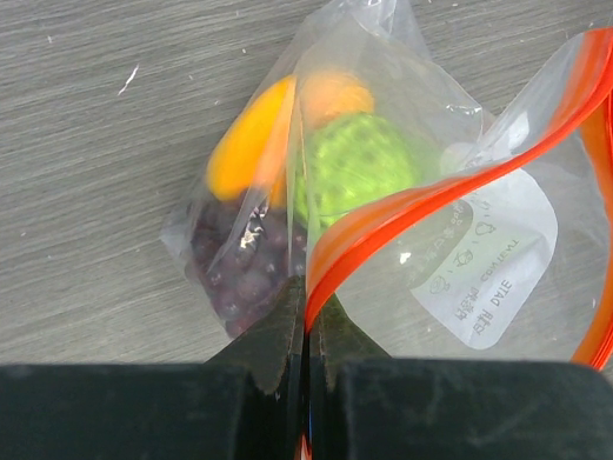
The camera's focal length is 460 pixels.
Depth-wise, the spot at pixel (266, 352) or the spot at pixel (160, 107): which comes first? Answer: The spot at pixel (266, 352).
Depth-wise, the spot at pixel (350, 260) or the spot at pixel (41, 135): which comes first? Answer: The spot at pixel (350, 260).
Using depth, how far is the spot at pixel (160, 107) from the spot at pixel (446, 70)? Roughly is fine. Spell it out. Answer: Twenty-two centimetres.
If I'm looking through this camera, how far away is the spot at pixel (446, 70)? Roughly is fine. Spell it out. Answer: Thirty-six centimetres.
What distance is the spot at pixel (425, 126) from the camera at? Roughly is fine. Spell it out. Answer: Thirty-five centimetres.
what depth is the spot at pixel (395, 299) at
Roughly is fine. Spell it out. Answer: Thirty-six centimetres.
